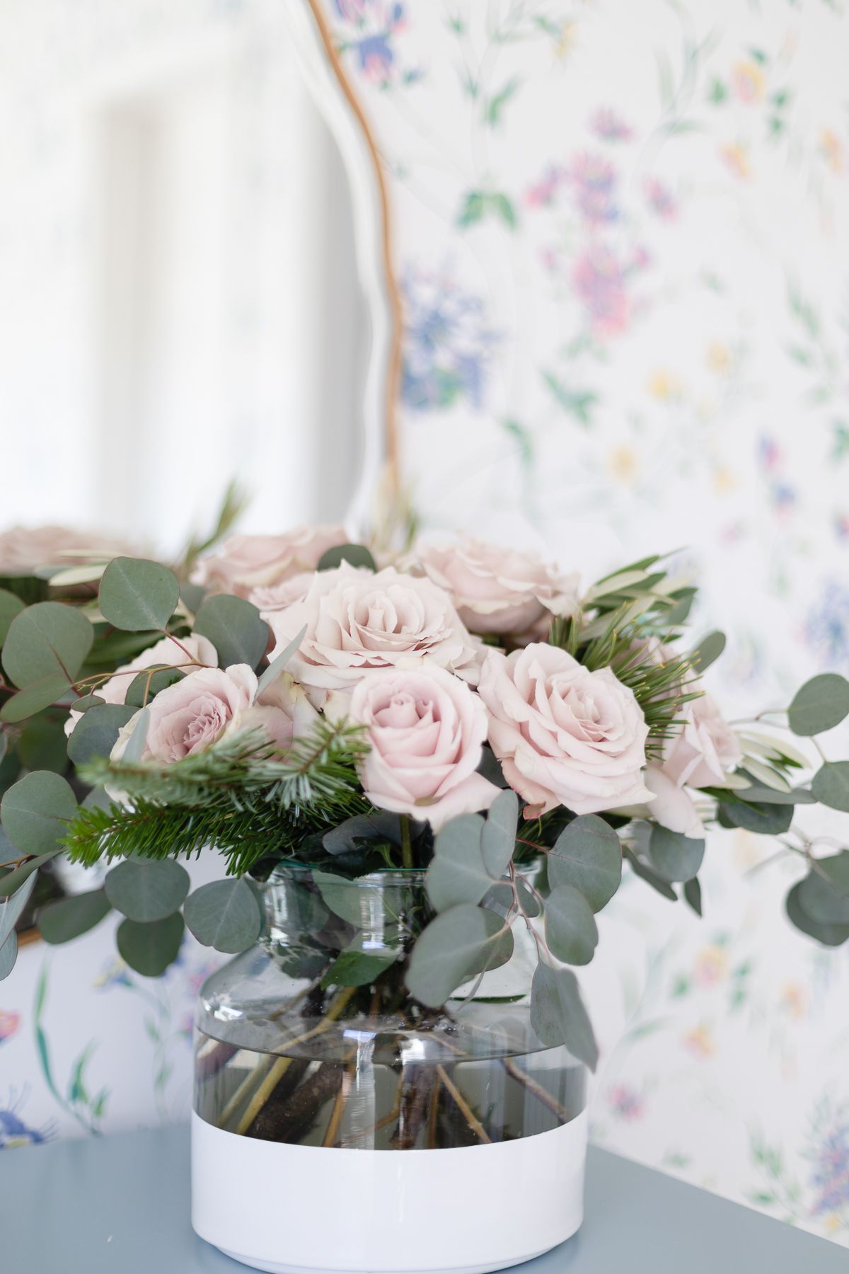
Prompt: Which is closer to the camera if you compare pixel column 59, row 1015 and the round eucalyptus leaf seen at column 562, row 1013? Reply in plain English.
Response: That would be the round eucalyptus leaf seen at column 562, row 1013.

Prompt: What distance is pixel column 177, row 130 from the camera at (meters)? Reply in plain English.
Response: About 1.013 m.

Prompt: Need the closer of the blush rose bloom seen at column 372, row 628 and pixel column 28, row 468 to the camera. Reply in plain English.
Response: The blush rose bloom seen at column 372, row 628 is closer.

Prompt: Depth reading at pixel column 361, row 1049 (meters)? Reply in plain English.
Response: It's 0.785 m away.

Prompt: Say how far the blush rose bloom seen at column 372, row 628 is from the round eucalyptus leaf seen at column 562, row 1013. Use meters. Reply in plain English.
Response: It's about 0.183 m.

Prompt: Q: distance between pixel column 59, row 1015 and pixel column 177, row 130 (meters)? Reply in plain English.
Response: roughly 0.514 m

